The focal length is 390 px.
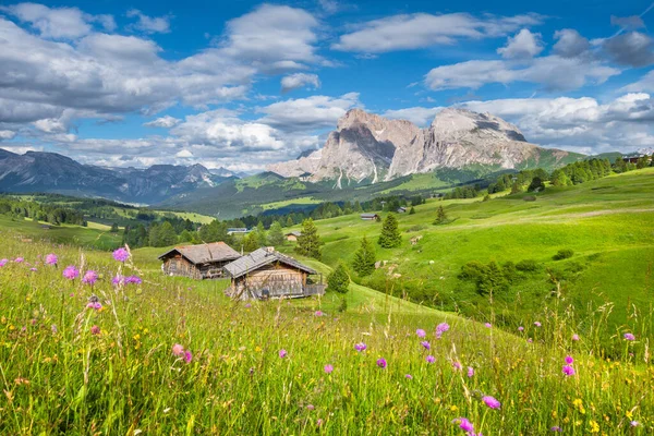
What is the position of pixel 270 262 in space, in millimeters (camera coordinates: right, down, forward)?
(-8041, 6324, 55594)

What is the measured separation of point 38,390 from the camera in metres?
2.32

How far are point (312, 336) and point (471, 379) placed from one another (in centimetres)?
226

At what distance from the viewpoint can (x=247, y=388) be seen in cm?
314

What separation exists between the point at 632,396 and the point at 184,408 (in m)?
4.18

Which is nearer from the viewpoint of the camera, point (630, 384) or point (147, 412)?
point (147, 412)

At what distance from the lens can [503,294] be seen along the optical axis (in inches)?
2370

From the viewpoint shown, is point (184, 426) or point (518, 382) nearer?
point (184, 426)

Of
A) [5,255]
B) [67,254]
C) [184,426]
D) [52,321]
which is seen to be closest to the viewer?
[184,426]

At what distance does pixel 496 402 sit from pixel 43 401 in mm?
2571

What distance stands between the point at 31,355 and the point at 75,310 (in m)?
1.82

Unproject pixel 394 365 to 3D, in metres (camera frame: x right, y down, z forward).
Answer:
(0.71, 1.57, 4.14)

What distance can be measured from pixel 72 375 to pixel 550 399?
4.03 metres

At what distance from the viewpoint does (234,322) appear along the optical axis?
16.4 ft

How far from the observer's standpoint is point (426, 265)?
79688 mm

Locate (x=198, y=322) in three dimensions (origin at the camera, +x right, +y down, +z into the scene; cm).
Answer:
(-165, 134, 501)

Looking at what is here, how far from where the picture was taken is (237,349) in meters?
3.88

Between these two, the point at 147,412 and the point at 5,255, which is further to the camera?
the point at 5,255

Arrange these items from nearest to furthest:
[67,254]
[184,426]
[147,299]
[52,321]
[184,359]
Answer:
[184,426]
[184,359]
[52,321]
[147,299]
[67,254]

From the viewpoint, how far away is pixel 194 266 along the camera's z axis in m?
68.1

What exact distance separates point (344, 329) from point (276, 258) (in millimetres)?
49556

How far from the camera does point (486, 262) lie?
74875 millimetres

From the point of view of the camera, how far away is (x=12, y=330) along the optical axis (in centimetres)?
310
